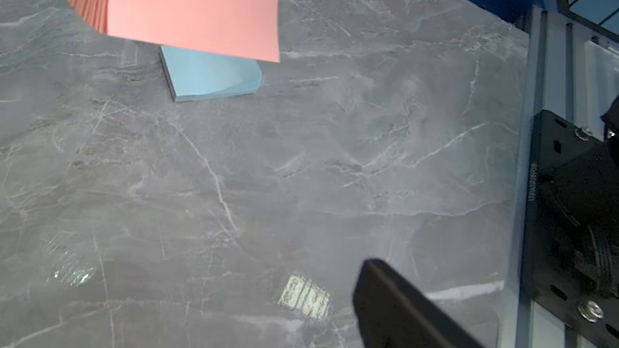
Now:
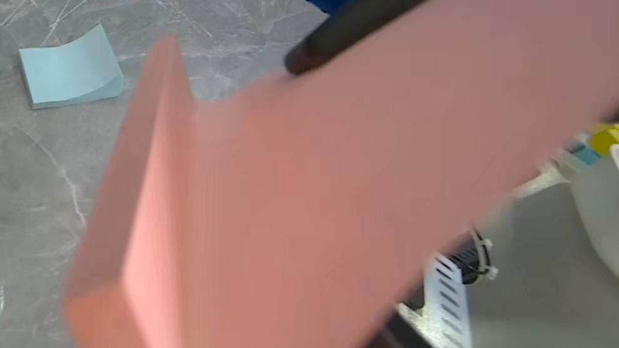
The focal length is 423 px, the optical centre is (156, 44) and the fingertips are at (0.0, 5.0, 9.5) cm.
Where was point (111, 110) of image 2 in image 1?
[248, 105]
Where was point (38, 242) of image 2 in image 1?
[187, 225]
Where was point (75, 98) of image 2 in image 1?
[214, 92]
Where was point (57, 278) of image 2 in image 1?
[206, 260]
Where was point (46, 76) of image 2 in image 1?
[187, 72]
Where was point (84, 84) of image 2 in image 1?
[222, 80]
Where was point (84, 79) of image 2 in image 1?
[222, 76]
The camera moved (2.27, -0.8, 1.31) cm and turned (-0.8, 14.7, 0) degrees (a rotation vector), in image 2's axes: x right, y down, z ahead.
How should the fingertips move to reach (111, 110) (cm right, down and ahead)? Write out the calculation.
Match in image 1: (248, 105)
Lens distortion: small
Corrected for the turn = (248, 105) rotated by (0.8, -14.7, 0) degrees = (138, 98)
Parallax in x = 138 - 111 = 27 px
Pixels from centre = 138 - 156 = -18 px
Depth = (focal length * move right - pixels from centre * move ahead) / parallax = (423 * 2.27 - (-18) * 1.31) / 27 = (960.21 - (-23.58)) / 27 = 983.79 / 27 = 36.4 cm
Right of the camera: about -3.9 cm
Down from the camera: about 5.3 cm
From the fingertips = (right, down, depth) - fingertips = (-3.9, 5.3, 36.4) - (0.0, 5.0, 9.5) = (-3.9, 0.3, 26.9) cm
If I closed now, would that point be between the fingertips? no
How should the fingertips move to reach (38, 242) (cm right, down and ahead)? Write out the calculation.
Match in image 1: (187, 225)
Lens distortion: small
Corrected for the turn = (187, 225) rotated by (0.8, -14.7, 0) degrees = (78, 221)
Parallax in x = 78 - 38 = 40 px
Pixels from centre = 78 - 156 = -78 px
Depth = (focal length * move right - pixels from centre * move ahead) / parallax = (423 * 2.27 - (-78) * 1.31) / 40 = (960.21 - (-102.18)) / 40 = 1062.39 / 40 = 26.6 cm
Right of the camera: about -7.4 cm
Down from the camera: about 11.7 cm
From the fingertips = (right, down, depth) - fingertips = (-7.4, 11.7, 26.6) - (0.0, 5.0, 9.5) = (-7.4, 6.7, 17.1) cm
If I closed now, would that point be between the fingertips? no
